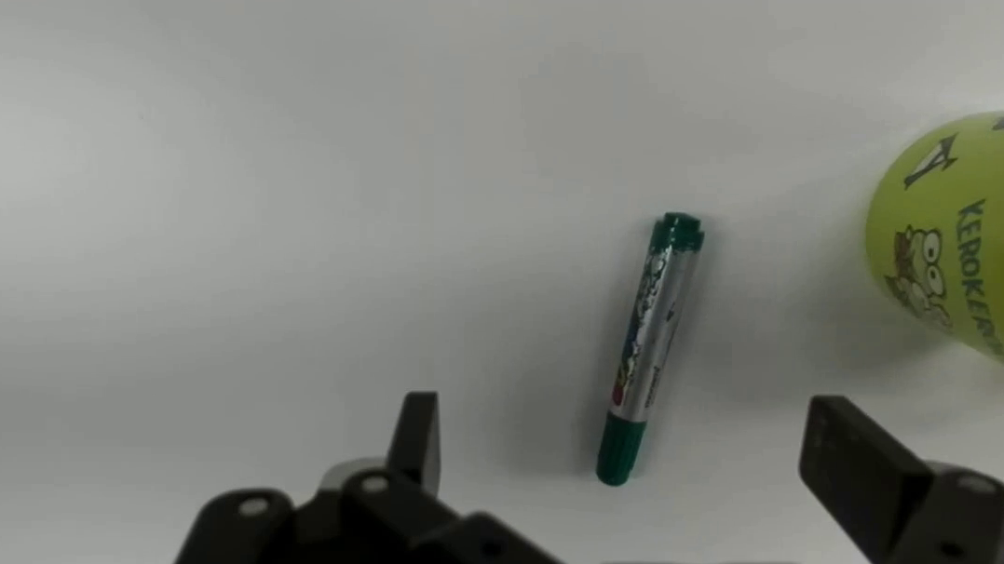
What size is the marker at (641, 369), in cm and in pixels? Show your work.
Physical size ≈ 12.0 cm
Endpoints: (611, 485), (684, 213)
Size in pixels = sqrt((684 - 611)^2 + (485 - 213)^2) = 282 px
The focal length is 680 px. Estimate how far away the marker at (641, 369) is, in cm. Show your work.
Depth = focal length * physical size / size in pixels = 680 * 12.0 / 282 = 28.9 cm
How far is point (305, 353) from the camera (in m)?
0.307
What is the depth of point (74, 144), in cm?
28.6
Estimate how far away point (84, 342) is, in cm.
31.3
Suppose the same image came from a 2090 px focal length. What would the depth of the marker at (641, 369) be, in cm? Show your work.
Depth = focal length * physical size / size in pixels = 2090 * 12.0 / 282 = 88.9 cm
